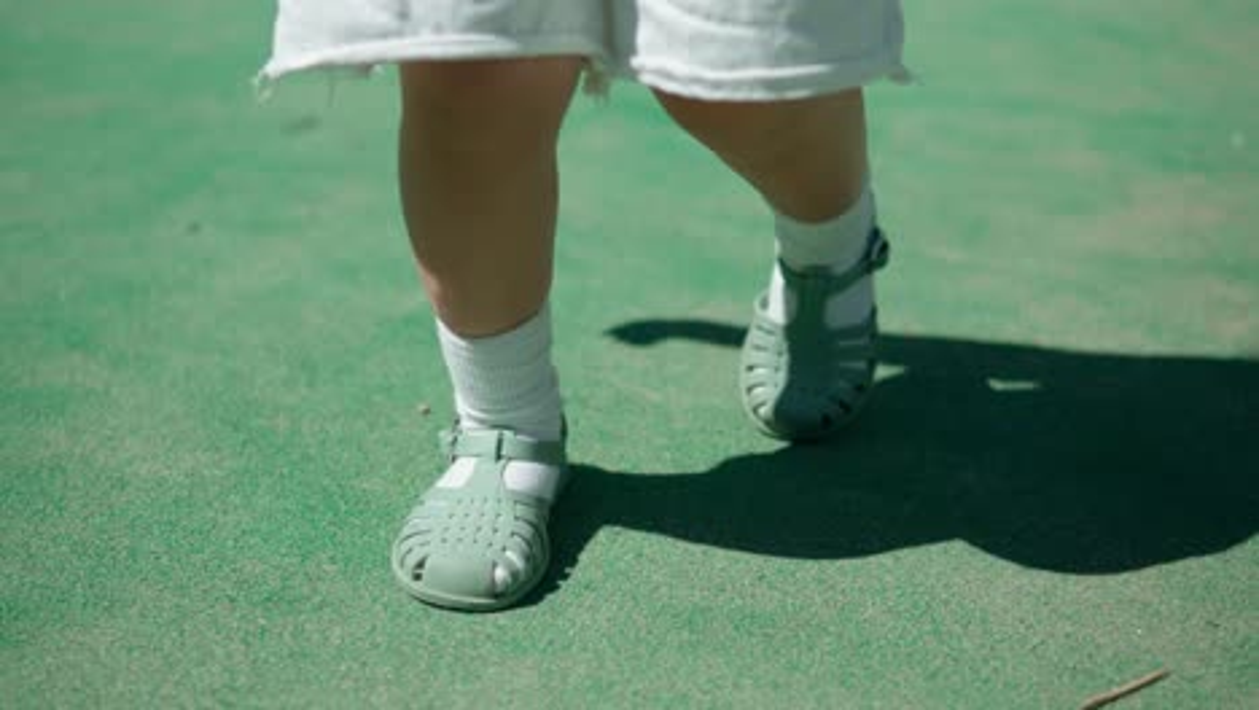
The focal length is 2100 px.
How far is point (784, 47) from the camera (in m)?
0.806
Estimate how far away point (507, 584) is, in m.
0.851
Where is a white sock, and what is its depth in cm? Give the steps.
Pixel: (507, 396)
Edge pixels: (499, 334), (523, 490)
Size in pixels = √((523 − 499)² + (490 − 334)²) = 158 px
True size ≈ 6.7 cm
Distance = focal length × true size ÷ size in pixels = 2100 × 6.7 ÷ 158 = 89.1 cm
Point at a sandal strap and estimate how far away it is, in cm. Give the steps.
Pixel: (501, 447)
Edge pixels: (442, 439), (563, 453)
Size in pixels = √((563 − 442)² + (453 − 439)²) = 122 px
True size ≈ 5.2 cm
Distance = focal length × true size ÷ size in pixels = 2100 × 5.2 ÷ 122 = 89.5 cm
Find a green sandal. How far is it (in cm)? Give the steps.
Pixel: (811, 356)
Edge pixels: (776, 437), (872, 229)
Size in pixels = √((872 − 776)² + (437 − 229)²) = 229 px
True size ≈ 10.7 cm
Distance = focal length × true size ÷ size in pixels = 2100 × 10.7 ÷ 229 = 98.1 cm
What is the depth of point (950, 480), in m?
0.946
